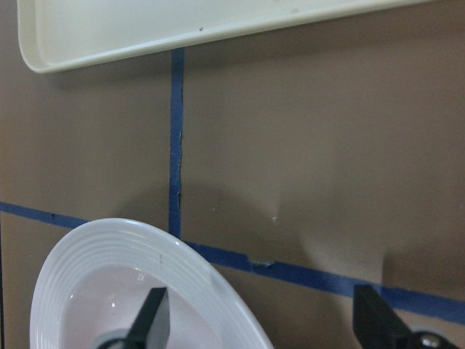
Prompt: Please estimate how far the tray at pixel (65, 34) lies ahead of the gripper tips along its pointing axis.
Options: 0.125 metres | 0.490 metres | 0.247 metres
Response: 0.125 metres

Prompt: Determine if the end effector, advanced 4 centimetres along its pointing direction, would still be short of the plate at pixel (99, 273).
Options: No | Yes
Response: Yes

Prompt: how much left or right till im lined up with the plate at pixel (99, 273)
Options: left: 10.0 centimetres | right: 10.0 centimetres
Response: left: 10.0 centimetres

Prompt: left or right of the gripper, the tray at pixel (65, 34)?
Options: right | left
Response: left

